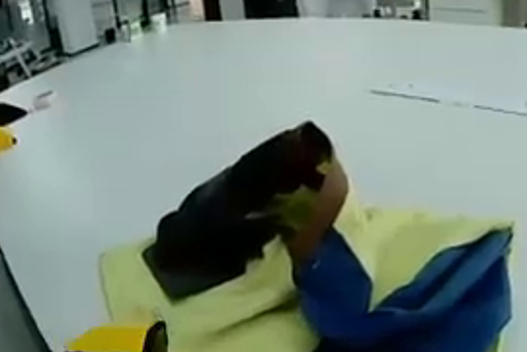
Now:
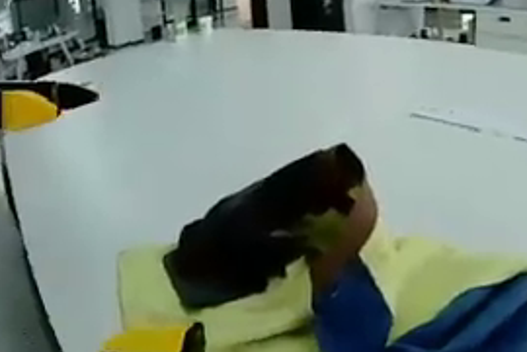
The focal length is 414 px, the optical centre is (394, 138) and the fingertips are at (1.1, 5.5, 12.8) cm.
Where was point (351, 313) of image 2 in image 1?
[332, 283]
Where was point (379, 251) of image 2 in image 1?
[352, 220]
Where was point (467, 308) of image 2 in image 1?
[442, 268]
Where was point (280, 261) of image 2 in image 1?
[256, 242]
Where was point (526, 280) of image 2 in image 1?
[496, 238]
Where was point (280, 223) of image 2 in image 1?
[253, 206]
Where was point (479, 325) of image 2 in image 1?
[455, 284]
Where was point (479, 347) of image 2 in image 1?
[457, 304]
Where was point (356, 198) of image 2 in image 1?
[325, 173]
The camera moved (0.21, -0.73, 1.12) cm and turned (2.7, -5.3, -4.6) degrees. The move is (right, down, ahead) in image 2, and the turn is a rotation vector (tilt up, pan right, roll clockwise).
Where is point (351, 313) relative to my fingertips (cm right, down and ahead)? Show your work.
In image 1: (332, 283)
Lens distortion: too large to triangulate
Depth by eye ≈ 24.5 cm
Right of the camera ≈ -2.7 cm
Down from the camera ≈ 11.1 cm
Offset = (right, down, depth) - fingertips = (-2.7, 11.1, 24.5) - (1.1, 5.5, 12.8) = (-3.8, 5.6, 11.7) cm
Between the fingers? no
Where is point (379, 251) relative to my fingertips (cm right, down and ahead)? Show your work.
In image 1: (352, 220)
Lens distortion: too large to triangulate
Depth by eye ≈ 27.9 cm
Right of the camera ≈ -1.1 cm
Down from the camera ≈ 7.8 cm
Offset = (right, down, depth) - fingertips = (-1.1, 7.8, 27.9) - (1.1, 5.5, 12.8) = (-2.2, 2.3, 15.1) cm
Between the fingers? no
